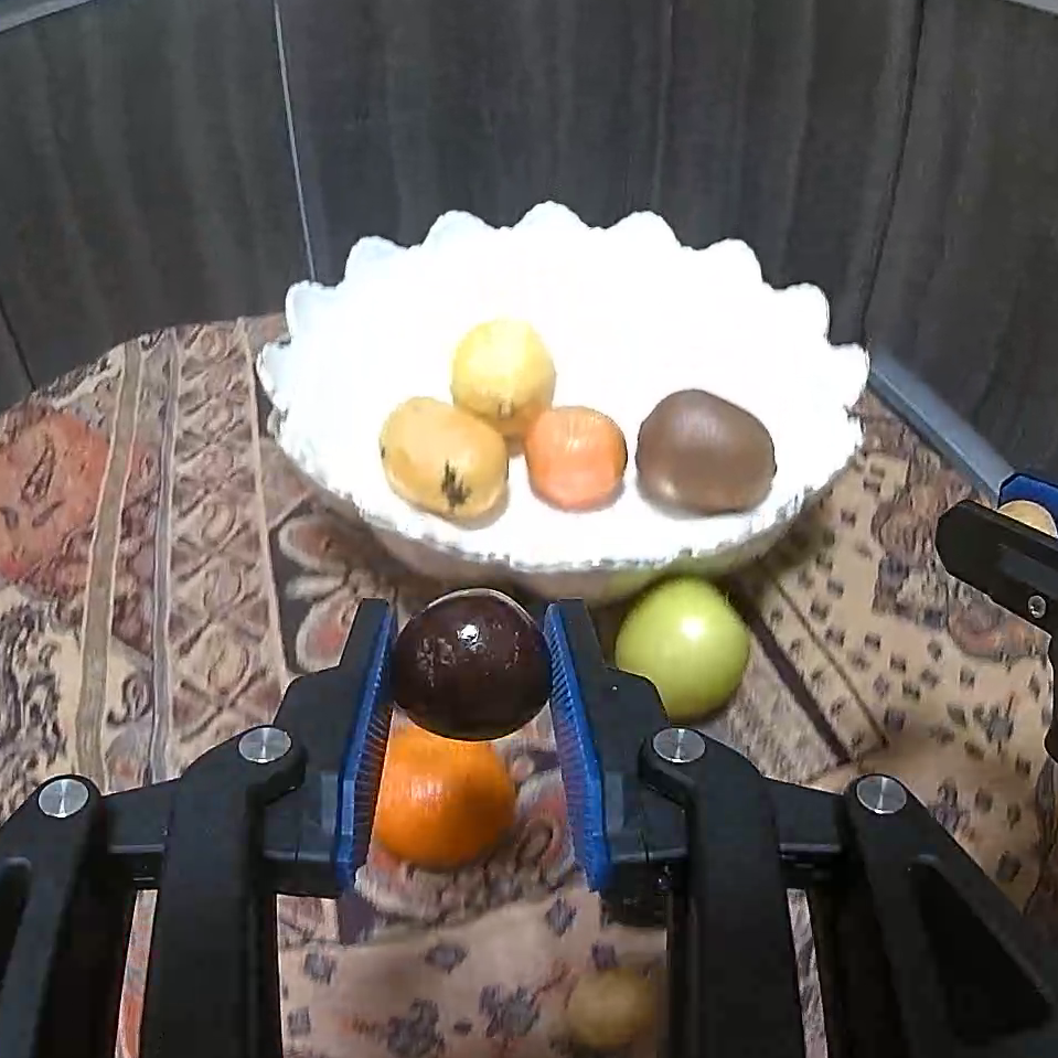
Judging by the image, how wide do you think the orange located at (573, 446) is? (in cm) 4.3 cm
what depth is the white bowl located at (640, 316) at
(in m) 0.396 m
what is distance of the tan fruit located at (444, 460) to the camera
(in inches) 11.0 in
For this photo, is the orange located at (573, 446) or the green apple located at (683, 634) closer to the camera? the green apple
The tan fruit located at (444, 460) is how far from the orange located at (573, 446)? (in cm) 5.5 cm
